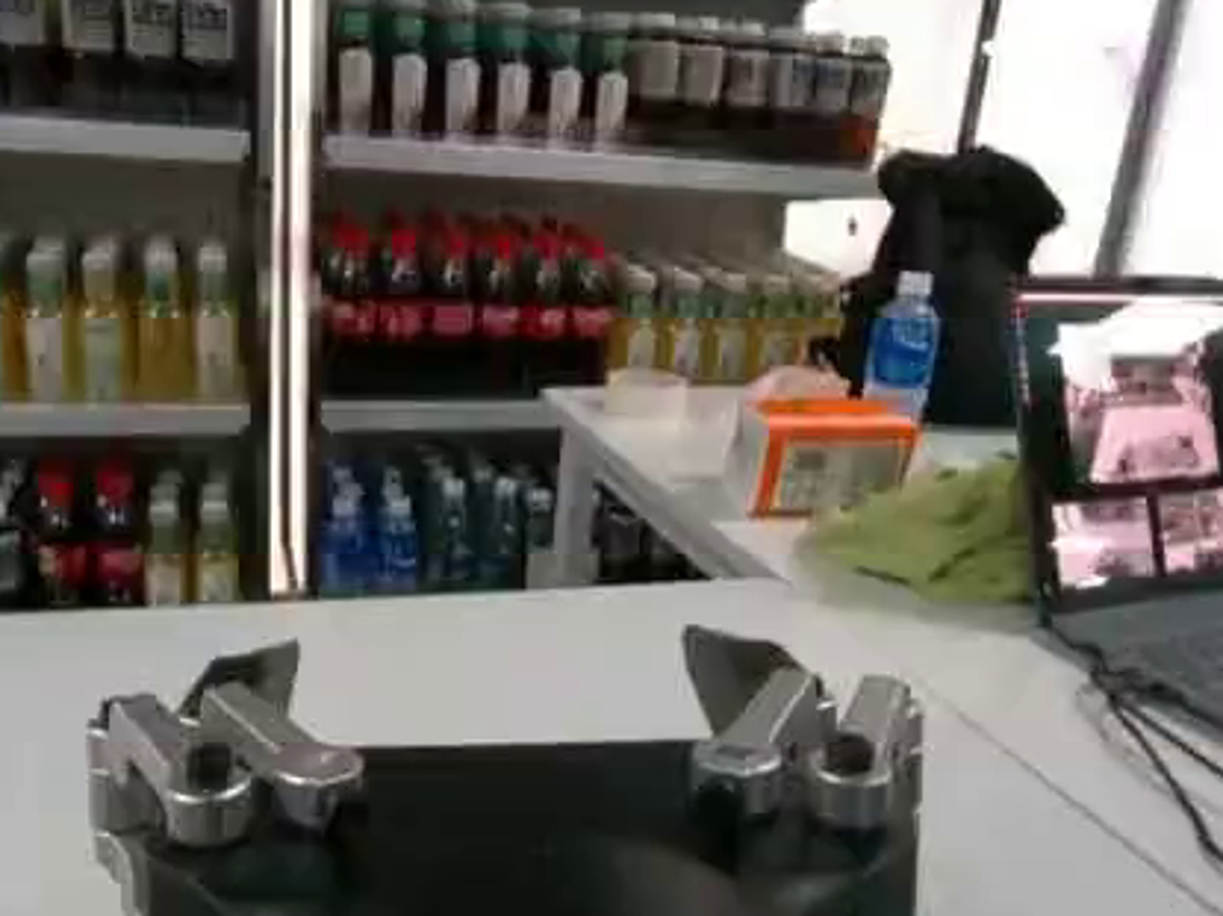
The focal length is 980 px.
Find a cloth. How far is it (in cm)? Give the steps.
Position in the image: (938, 534)
Endpoints: (907, 480), (930, 595)
Size in pixels = √((930 - 907)² + (595 - 480)²) = 117 px
True size ≈ 9.4 cm
Distance from the camera = focal length × true size / size in pixels = 980 × 9.4 / 117 = 78.7 cm
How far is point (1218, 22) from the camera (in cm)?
218.7
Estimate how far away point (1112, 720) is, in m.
0.569
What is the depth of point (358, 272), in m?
1.353
